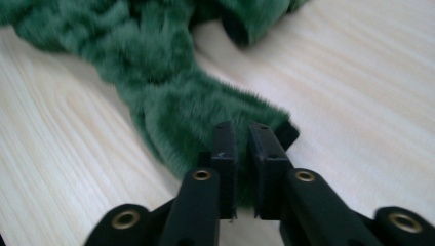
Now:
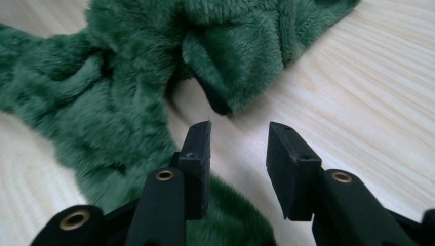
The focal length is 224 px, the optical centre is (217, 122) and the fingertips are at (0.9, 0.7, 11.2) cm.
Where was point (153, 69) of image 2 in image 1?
[179, 2]
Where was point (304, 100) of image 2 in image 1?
[306, 37]
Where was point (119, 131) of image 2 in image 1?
[154, 50]
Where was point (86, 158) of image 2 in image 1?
[126, 73]
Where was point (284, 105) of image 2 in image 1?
[289, 41]
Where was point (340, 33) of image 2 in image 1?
out of view
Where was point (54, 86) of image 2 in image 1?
[94, 16]
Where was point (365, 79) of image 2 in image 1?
[360, 21]
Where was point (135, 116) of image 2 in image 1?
[166, 41]
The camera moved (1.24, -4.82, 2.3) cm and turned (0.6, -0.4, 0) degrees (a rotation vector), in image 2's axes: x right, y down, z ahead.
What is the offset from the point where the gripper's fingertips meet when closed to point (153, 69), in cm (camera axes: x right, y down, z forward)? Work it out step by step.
Match in image 1: (179, 2)
Lens distortion: small
Without the rotation = (179, 2) rotated by (-0.6, 0.4, 0) degrees = (181, 5)
Parallax in y = 5 − 69 = -64 px
Pixels from centre = 5 − 122 = -117 px
Depth = (focal length × move down − pixels from centre × move ahead) ÷ parallax = (224 × (-4.82) − (-117) × 2.3) ÷ (-64) = (-1079.68 − (-269.1)) ÷ (-64) = -810.58 ÷ (-64) = 12.7 cm
Right of the camera = (x − centre x) × depth ÷ focal length = (153 − 217) × 12.7 ÷ 224 = -3.6 cm
Down from the camera = (y − centre y) × depth ÷ focal length = (69 − 122) × 12.7 ÷ 224 = -3.0 cm
Offset = (right, down, depth) − fingertips = (-3.6, -3.0, 12.7) − (0.9, 0.7, 11.2) = (-4.5, -3.7, 1.5) cm
Between the fingers? no
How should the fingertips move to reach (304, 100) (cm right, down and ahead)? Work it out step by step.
Match in image 1: (306, 37)
Lens distortion: small
Without the rotation = (306, 37) rotated by (-0.6, 0.4, 0) degrees = (307, 39)
Parallax in y = 39 − 100 = -61 px
Pixels from centre = 39 − 122 = -83 px
Depth = (focal length × move down − pixels from centre × move ahead) ÷ parallax = (224 × (-4.82) − (-83) × 2.3) ÷ (-61) = (-1079.68 − (-190.9)) ÷ (-61) = -888.78 ÷ (-61) = 14.6 cm
Right of the camera = (x − centre x) × depth ÷ focal length = (304 − 217) × 14.6 ÷ 224 = 5.7 cm
Down from the camera = (y − centre y) × depth ÷ focal length = (100 − 122) × 14.6 ÷ 224 = -1.4 cm
Offset = (right, down, depth) − fingertips = (5.7, -1.4, 14.6) − (0.9, 0.7, 11.2) = (4.8, -2.1, 3.4) cm
Between the fingers? no
